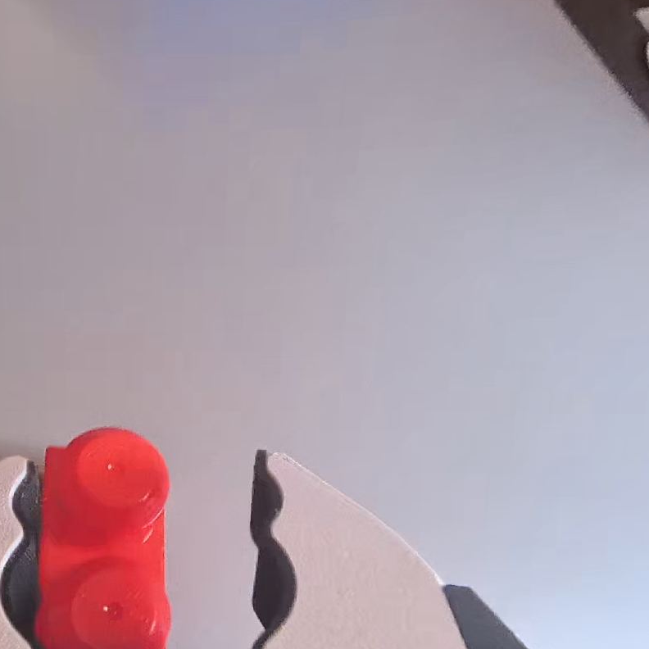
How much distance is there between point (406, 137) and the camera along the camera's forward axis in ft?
1.043

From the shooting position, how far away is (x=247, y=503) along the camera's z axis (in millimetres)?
191

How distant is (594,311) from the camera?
0.984 ft

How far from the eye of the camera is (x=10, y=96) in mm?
246

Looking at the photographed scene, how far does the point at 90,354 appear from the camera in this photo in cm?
19.9

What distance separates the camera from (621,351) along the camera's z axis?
11.54 inches

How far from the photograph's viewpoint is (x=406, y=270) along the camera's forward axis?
27.3 cm

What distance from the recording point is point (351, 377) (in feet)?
0.770

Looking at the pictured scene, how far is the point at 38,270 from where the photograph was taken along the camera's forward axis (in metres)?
0.209
